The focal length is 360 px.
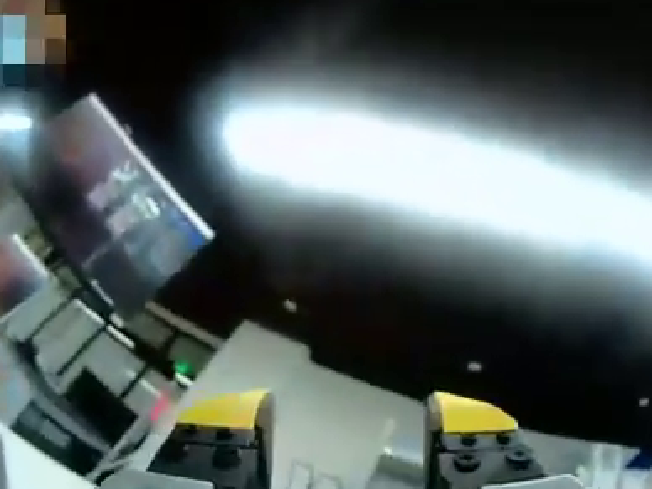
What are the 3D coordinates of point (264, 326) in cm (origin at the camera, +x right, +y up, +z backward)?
(-59.4, -79.8, -335.8)

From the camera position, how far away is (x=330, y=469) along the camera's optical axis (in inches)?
97.34

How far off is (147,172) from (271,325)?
279.6 cm

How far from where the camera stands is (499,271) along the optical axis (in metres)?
2.108

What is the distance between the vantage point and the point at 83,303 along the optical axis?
4184mm

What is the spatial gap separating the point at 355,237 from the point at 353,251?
0.410 feet

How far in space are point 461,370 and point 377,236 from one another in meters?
1.424

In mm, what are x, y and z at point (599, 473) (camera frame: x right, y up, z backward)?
(1954, -1697, -1599)

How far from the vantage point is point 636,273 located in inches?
62.71

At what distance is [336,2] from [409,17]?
0.379 metres

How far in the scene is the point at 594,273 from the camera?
1.762m

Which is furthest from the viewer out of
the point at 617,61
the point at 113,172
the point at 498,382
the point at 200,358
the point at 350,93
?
the point at 200,358

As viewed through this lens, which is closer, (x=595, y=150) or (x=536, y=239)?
(x=595, y=150)

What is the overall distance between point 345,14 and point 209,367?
9.533 feet

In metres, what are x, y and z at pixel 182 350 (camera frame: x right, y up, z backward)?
(-1.700, -1.254, -3.845)

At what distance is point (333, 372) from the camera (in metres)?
3.207

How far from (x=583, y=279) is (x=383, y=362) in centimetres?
188.9

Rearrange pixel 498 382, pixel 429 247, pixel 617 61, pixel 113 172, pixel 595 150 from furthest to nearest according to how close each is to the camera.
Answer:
pixel 498 382 → pixel 429 247 → pixel 595 150 → pixel 617 61 → pixel 113 172

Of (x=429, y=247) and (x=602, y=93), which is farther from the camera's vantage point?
(x=429, y=247)

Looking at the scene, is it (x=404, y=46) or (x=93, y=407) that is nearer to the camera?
(x=404, y=46)

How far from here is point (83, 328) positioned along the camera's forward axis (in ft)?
12.748

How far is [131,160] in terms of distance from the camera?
2.784ft

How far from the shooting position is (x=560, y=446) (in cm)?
236.3
